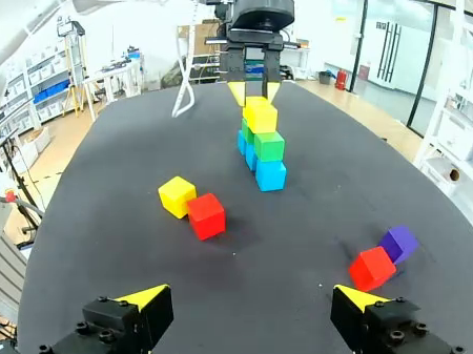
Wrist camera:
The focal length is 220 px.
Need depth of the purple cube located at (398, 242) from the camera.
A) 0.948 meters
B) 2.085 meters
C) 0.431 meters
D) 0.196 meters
D
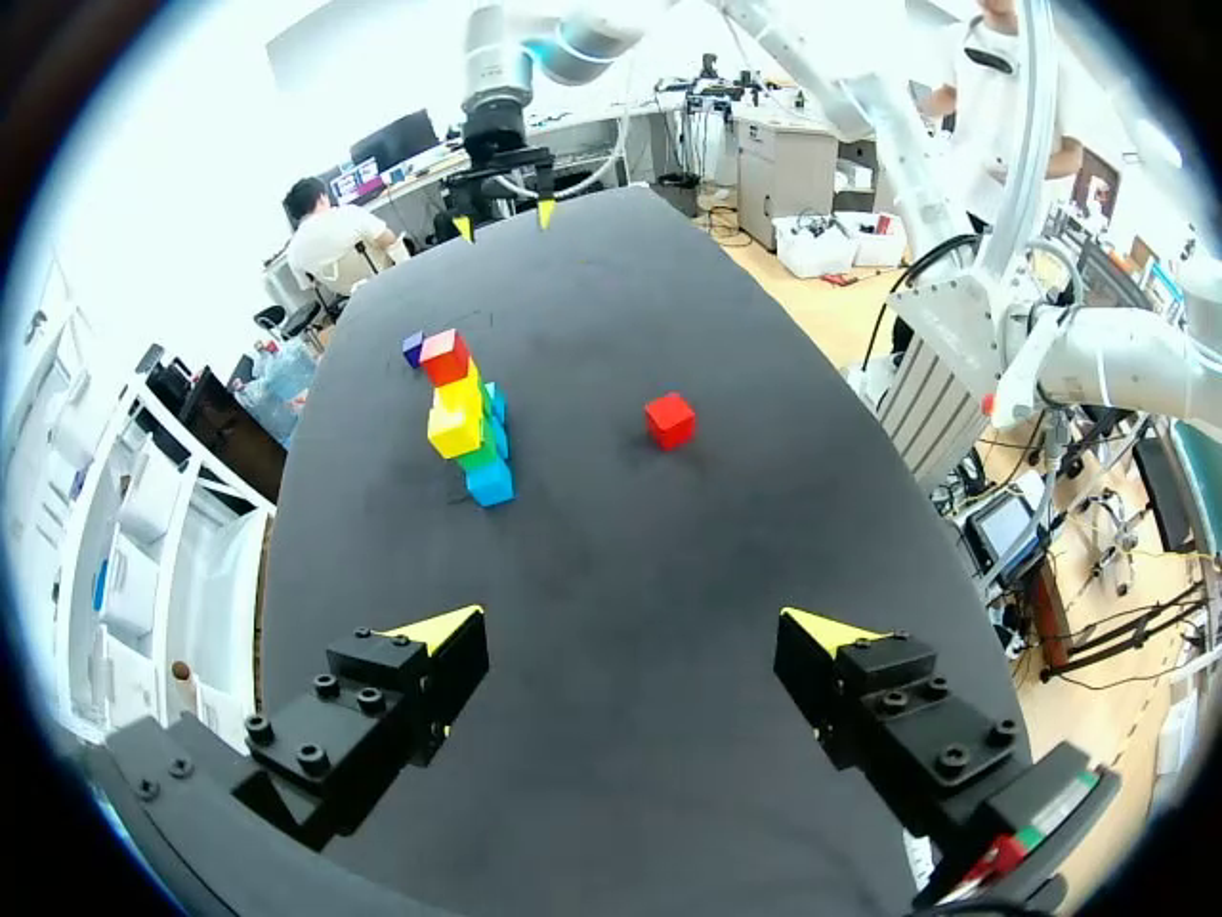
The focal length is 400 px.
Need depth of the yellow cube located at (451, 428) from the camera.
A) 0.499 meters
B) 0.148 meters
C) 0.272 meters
C
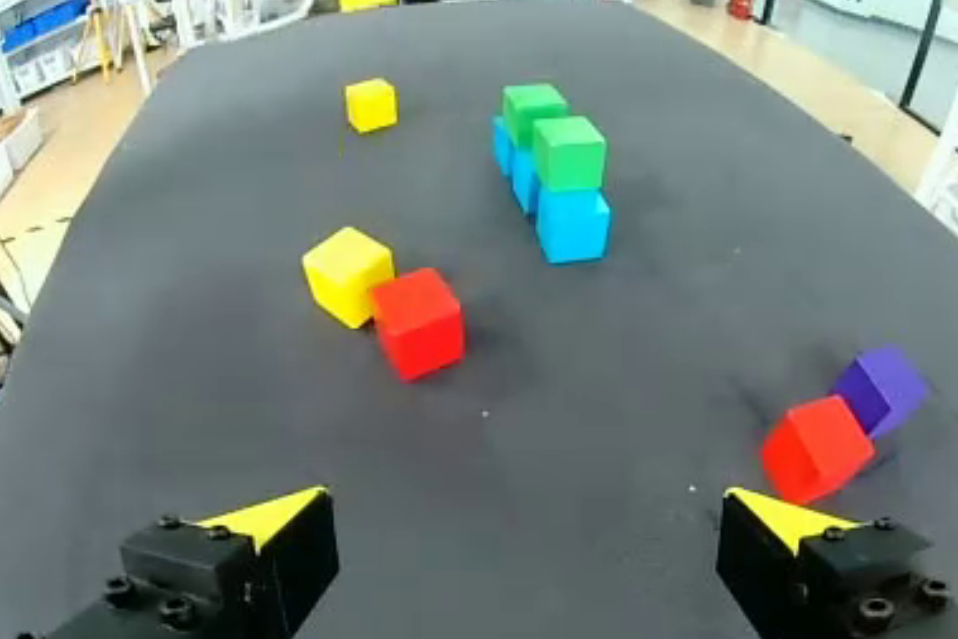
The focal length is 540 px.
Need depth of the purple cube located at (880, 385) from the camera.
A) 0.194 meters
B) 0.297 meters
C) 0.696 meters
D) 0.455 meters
A
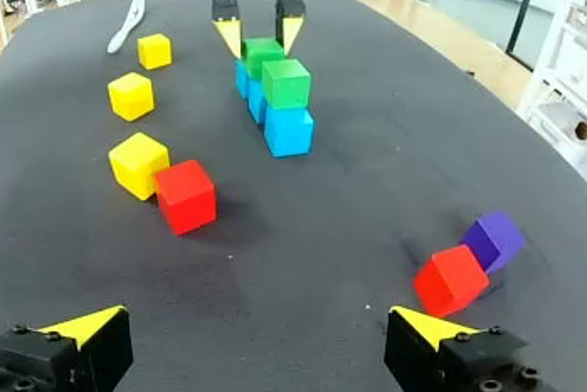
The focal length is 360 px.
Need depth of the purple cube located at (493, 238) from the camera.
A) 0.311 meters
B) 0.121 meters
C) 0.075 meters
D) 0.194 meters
D
